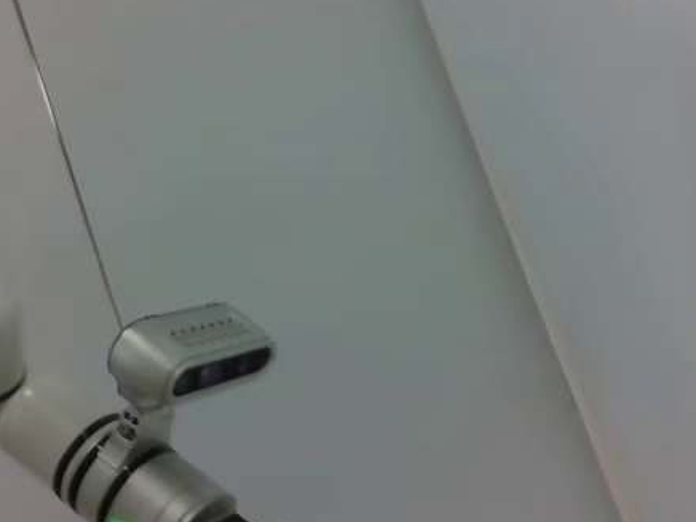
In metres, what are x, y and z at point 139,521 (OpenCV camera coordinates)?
(-0.122, 0.153, 0.563)

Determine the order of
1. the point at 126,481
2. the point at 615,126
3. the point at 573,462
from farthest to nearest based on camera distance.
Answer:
the point at 573,462
the point at 615,126
the point at 126,481

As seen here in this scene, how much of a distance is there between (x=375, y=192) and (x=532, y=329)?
208mm

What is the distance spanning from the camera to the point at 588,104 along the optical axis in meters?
0.816

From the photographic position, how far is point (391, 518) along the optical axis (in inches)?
34.88

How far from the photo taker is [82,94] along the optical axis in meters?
0.905

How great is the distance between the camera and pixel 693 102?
70.6 centimetres

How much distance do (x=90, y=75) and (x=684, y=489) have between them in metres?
0.646

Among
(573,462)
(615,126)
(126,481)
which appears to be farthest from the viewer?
(573,462)

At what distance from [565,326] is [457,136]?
0.751 ft

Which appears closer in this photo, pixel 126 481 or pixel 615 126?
pixel 126 481

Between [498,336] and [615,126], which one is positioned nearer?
[615,126]

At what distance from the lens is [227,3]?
978mm

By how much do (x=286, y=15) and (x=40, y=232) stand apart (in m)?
0.338

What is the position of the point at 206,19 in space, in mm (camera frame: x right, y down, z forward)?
(-141, -241, 966)

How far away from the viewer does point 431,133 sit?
100.5 cm

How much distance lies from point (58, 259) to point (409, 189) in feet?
1.151

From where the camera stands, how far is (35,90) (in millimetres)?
894

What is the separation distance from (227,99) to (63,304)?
0.846ft

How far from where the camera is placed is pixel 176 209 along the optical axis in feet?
2.959

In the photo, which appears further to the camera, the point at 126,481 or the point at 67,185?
the point at 67,185

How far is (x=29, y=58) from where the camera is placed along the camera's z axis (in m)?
0.901

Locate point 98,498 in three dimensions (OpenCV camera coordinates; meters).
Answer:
(-0.149, 0.142, 0.574)
